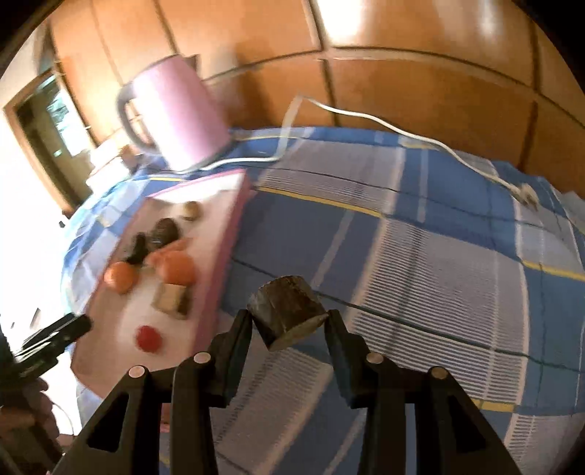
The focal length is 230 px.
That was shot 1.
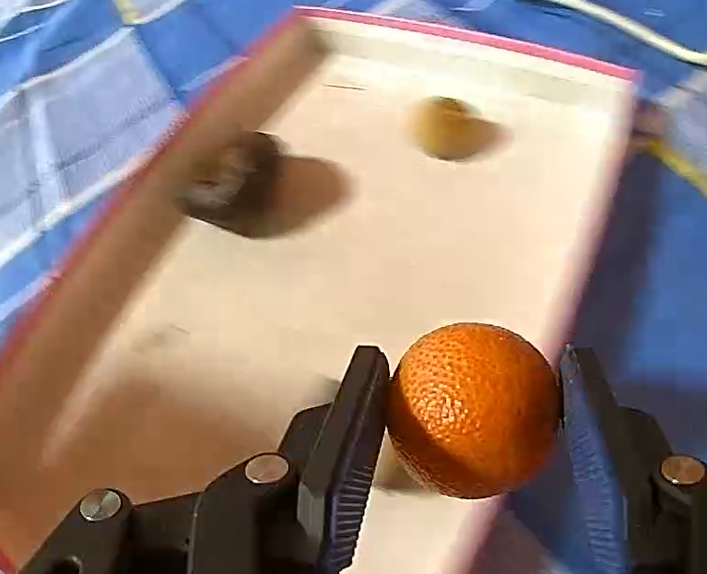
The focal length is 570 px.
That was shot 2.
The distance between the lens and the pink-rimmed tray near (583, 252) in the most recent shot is 17.6 centimeters.
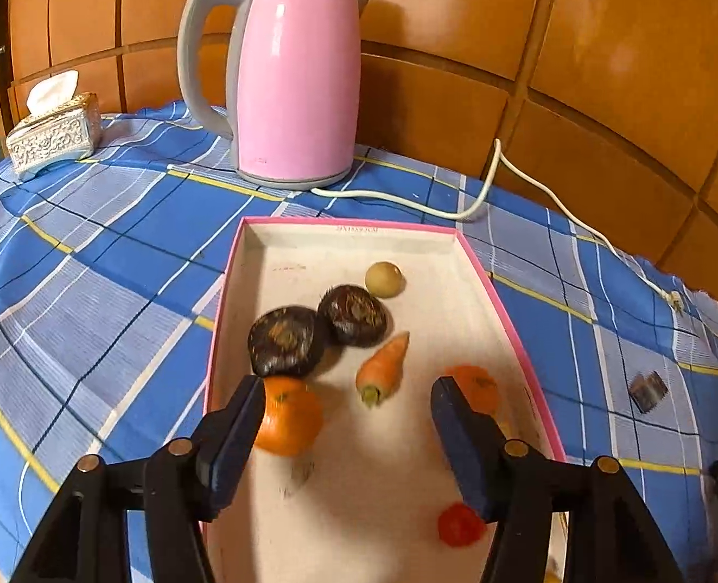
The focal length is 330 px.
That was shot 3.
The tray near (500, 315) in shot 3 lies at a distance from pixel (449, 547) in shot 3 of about 15.8 centimeters.
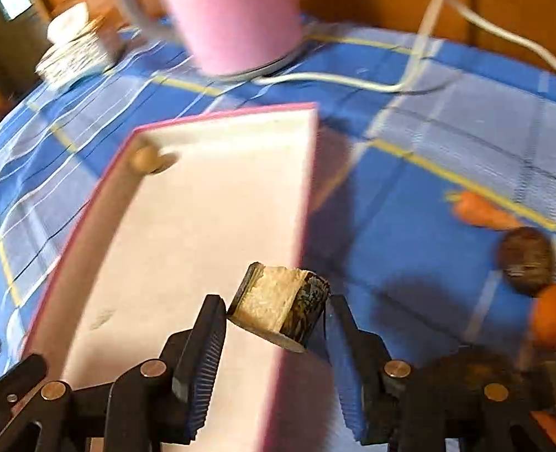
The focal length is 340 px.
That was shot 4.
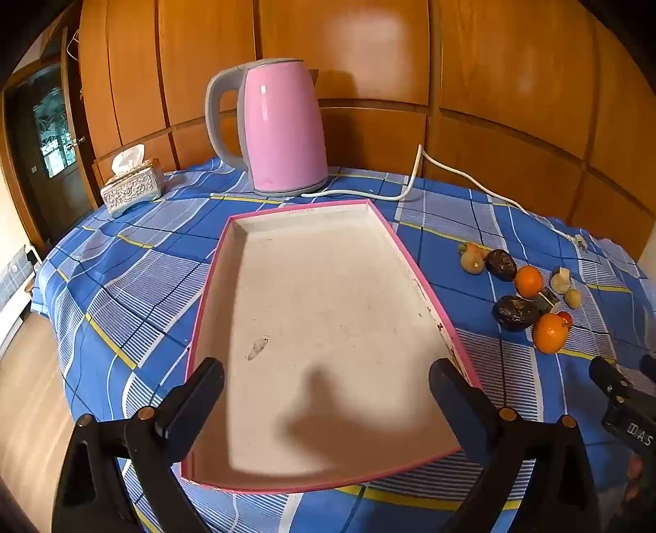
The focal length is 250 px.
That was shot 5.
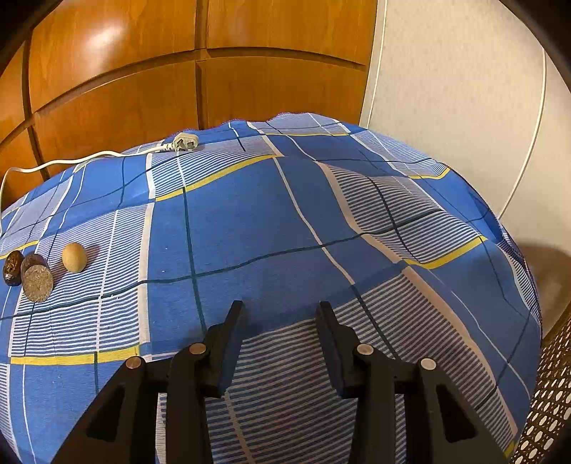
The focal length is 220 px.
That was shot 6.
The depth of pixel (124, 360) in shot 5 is 18.1 centimeters.
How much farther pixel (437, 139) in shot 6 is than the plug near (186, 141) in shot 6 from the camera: 5.8 centimeters.
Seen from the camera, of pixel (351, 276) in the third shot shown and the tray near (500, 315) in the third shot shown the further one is pixel (351, 276) in the third shot shown.
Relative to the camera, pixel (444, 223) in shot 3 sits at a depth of 34.6 centimeters.
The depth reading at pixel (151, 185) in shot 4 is 29.6 centimeters.
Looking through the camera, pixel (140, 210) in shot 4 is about 28.0 centimeters away.
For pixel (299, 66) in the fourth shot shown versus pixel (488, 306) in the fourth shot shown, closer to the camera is pixel (488, 306) in the fourth shot shown.
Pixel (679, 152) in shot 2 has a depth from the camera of 22.3 centimeters.
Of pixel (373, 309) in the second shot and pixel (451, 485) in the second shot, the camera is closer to pixel (451, 485) in the second shot.
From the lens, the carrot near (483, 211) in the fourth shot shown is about 19.3 centimeters away.
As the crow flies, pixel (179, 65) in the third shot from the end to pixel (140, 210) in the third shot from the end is 28.5 centimeters.
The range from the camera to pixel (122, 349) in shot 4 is 20.4 centimeters.
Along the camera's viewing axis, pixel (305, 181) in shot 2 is 25.4 centimeters out.
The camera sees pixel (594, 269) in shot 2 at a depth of 20.6 centimeters.
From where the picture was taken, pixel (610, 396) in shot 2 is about 9.3 centimeters away.
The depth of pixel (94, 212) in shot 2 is 28.0 centimeters.
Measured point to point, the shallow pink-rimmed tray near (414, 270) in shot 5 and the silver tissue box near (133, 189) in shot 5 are 66.1 centimeters apart.
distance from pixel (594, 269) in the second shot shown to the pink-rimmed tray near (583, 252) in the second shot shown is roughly 3.5 centimeters
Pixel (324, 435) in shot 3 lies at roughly 17.1 centimeters from the camera.
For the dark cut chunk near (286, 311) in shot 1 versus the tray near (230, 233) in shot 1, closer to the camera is the dark cut chunk.
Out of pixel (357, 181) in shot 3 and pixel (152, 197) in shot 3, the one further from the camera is pixel (357, 181) in shot 3.
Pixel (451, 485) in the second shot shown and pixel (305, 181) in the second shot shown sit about 17.4 centimeters from each other.
